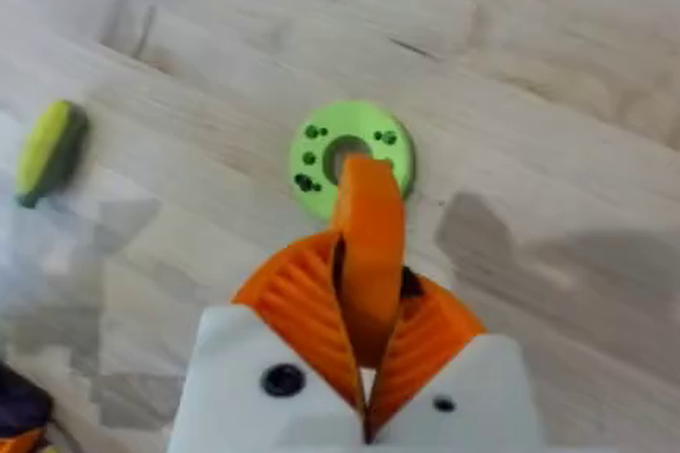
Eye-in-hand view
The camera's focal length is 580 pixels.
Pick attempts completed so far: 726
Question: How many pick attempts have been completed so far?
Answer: 726 pick attempts

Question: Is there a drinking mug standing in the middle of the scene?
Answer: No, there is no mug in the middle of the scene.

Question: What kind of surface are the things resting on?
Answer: A pale, wood-grained surface

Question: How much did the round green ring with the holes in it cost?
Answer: I can't tell its price from the photo.

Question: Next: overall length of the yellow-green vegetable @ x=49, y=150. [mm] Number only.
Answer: 91

